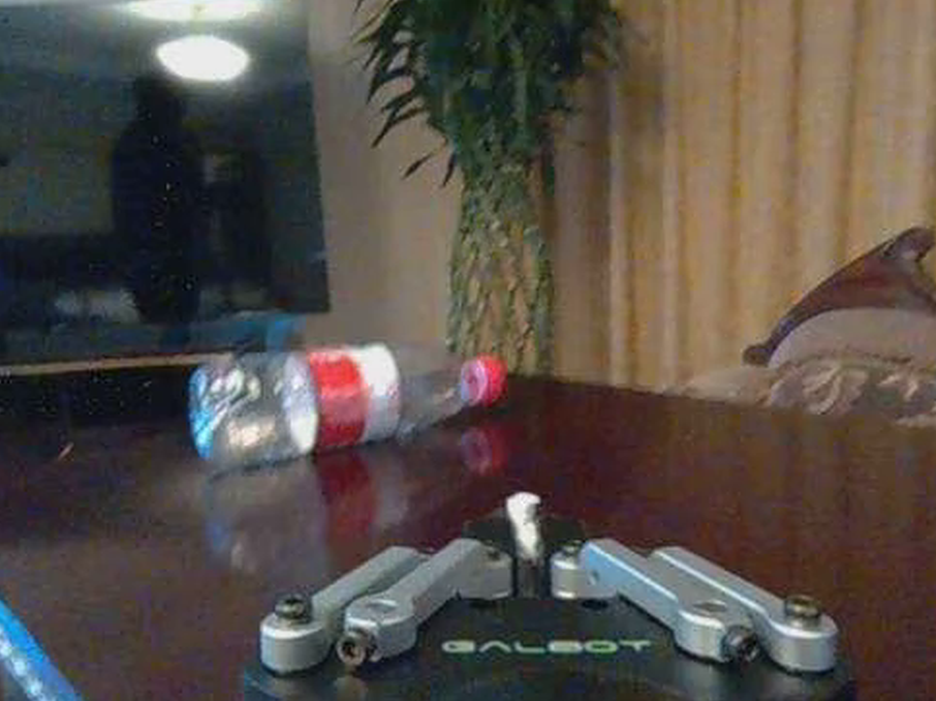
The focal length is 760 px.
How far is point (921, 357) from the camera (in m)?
1.40
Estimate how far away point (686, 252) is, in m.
2.42
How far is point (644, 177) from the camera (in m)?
2.47
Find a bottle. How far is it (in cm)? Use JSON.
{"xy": [262, 405], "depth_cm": 44.9}
